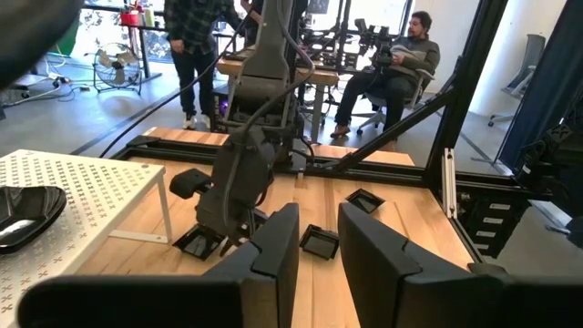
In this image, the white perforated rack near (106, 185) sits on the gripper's left.
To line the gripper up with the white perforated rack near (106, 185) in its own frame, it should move 0.246 meters left and 0.092 meters down.
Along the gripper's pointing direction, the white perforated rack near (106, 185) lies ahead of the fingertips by 0.240 meters.
